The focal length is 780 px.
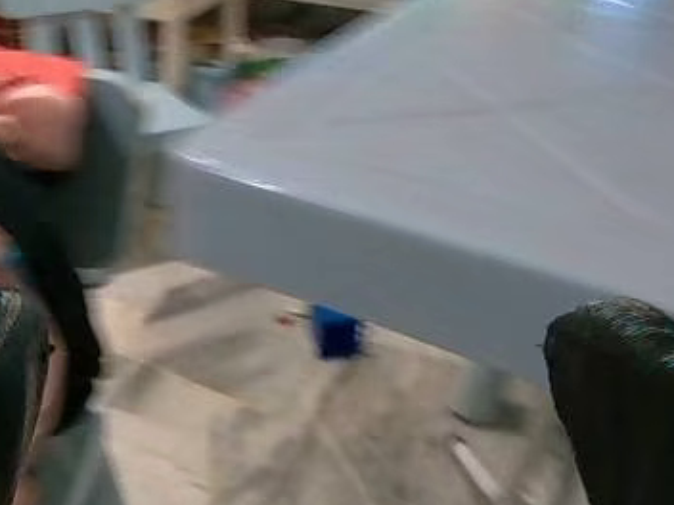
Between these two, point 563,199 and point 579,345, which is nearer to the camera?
point 579,345

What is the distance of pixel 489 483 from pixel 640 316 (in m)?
1.169

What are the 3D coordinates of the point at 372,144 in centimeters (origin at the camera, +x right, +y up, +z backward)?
(1.4, 4.5, -32.8)

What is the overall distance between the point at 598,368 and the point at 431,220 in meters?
0.184

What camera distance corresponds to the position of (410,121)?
1.163 feet

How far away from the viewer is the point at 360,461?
1207 mm

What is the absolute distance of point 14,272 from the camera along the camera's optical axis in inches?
16.55

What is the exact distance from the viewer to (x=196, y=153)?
0.971 feet

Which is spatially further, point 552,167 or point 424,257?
point 552,167

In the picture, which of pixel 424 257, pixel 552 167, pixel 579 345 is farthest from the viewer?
pixel 552 167

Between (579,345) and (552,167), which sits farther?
(552,167)

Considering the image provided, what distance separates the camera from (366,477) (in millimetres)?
1183

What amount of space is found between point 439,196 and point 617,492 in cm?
20.6

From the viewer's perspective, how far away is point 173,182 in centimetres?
30.3

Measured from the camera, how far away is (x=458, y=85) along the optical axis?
410 mm

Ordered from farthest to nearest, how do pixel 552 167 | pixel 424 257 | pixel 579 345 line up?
1. pixel 552 167
2. pixel 424 257
3. pixel 579 345

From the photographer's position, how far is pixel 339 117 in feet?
1.145

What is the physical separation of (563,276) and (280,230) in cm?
10.1

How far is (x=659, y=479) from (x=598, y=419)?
13 millimetres

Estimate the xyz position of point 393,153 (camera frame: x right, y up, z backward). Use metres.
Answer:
(0.022, 0.040, -0.322)

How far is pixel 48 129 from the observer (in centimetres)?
53.0

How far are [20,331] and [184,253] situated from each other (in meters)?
0.229

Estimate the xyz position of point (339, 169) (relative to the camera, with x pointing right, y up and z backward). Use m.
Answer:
(0.001, 0.032, -0.304)
